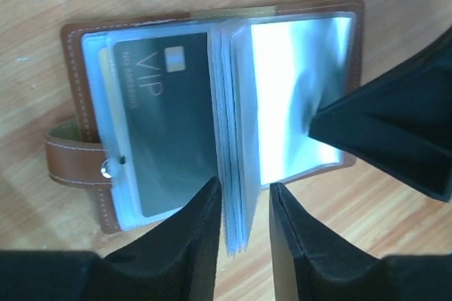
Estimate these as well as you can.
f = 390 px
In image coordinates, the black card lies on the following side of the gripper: left.
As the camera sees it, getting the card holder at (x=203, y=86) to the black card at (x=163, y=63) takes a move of 16 millimeters left, 9 millimeters up and 11 millimeters back.
